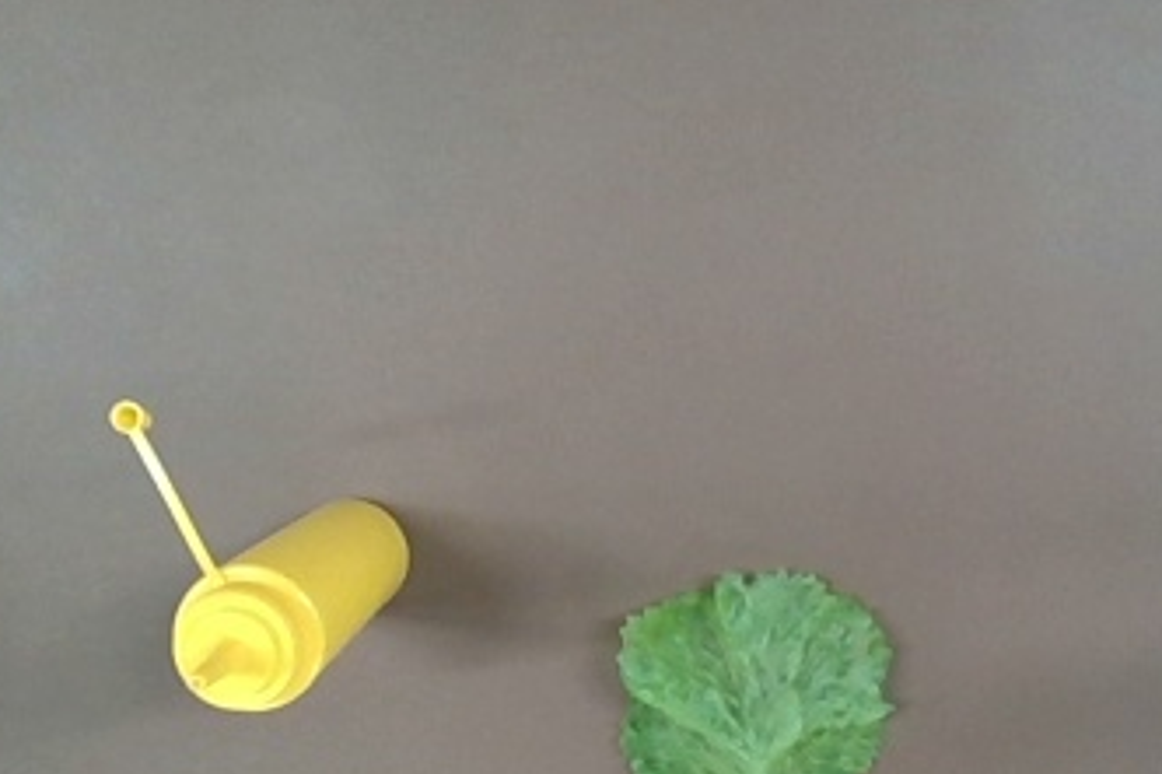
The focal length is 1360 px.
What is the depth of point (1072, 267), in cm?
53.6
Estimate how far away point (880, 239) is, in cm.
53.4
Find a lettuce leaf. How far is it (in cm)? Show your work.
Location: (757, 712)
Edges: (628, 766), (866, 773)
Span in the image = √((866 - 628)² + (773 - 766)²) = 238 px
Actual span ≈ 10.0 cm
Distance = focal length · actual span / span in the image = 1360 · 10.0 / 238 = 57.1 cm
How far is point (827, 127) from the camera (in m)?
0.527
